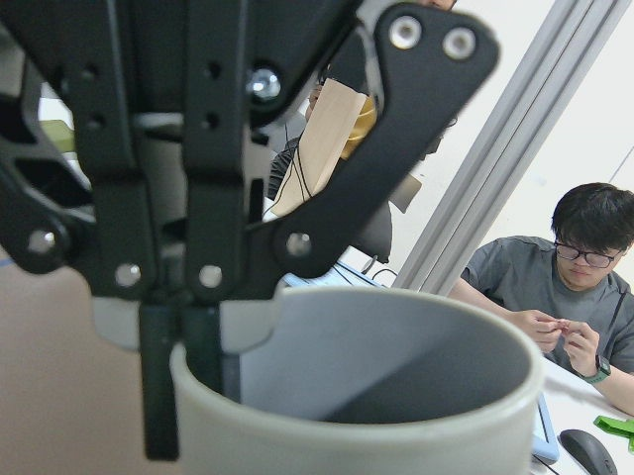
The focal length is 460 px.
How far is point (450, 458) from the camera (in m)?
0.081
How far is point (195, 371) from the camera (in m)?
0.101
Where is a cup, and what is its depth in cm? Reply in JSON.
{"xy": [369, 381], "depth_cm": 14.9}
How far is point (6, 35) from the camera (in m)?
0.105
